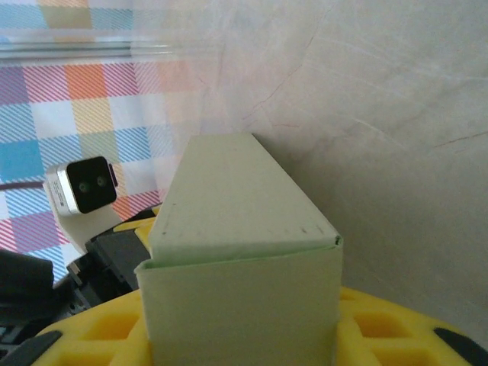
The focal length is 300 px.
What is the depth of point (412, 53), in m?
0.089
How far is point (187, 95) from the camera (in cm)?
32.7
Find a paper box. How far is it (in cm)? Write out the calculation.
Location: (239, 280)
Edge pixels: (151, 249), (341, 249)
Apparent span = 341 - 151 = 190 px
Real span ≈ 3.9 cm
Distance = focal length * real span / apparent span = 300 * 3.9 / 190 = 6.2 cm
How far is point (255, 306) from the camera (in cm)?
6.3
